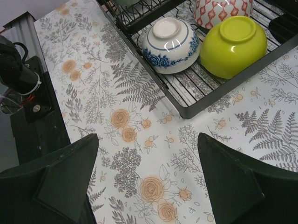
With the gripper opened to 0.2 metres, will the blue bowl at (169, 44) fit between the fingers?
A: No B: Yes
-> B: Yes
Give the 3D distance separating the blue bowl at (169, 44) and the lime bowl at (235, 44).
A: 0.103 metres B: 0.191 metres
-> A: 0.103 metres
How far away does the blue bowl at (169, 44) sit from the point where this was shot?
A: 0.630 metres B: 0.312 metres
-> B: 0.312 metres
